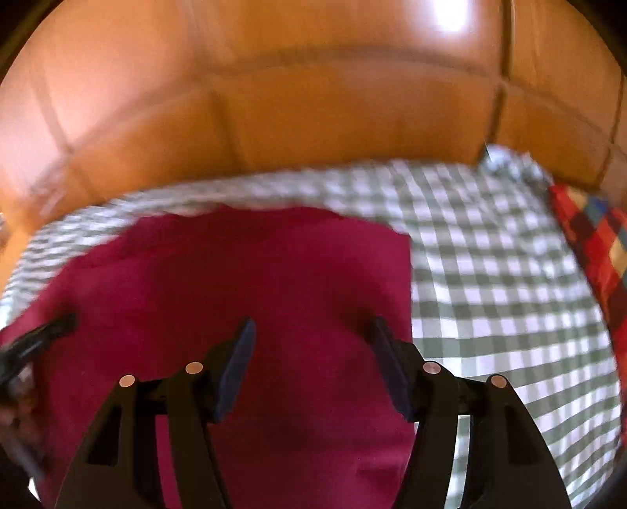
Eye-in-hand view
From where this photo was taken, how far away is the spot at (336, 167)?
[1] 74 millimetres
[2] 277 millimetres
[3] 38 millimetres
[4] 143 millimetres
2
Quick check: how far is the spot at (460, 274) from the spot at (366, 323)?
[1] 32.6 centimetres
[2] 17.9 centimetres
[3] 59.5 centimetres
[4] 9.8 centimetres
4
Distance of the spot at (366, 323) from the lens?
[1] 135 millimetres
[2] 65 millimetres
1
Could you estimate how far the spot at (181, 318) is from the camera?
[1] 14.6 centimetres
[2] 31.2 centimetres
1
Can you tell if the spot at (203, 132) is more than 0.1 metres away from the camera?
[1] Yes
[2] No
1
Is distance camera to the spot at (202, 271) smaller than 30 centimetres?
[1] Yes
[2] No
1
